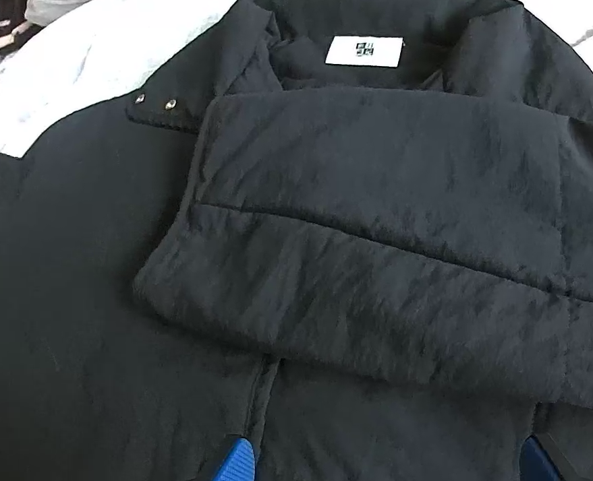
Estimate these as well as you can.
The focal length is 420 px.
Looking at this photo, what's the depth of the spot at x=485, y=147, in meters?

0.210 meters, roughly.

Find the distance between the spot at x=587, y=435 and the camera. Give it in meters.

0.132 meters or so.

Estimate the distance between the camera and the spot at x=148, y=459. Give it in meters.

0.179 meters or so.

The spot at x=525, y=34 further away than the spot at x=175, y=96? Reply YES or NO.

NO

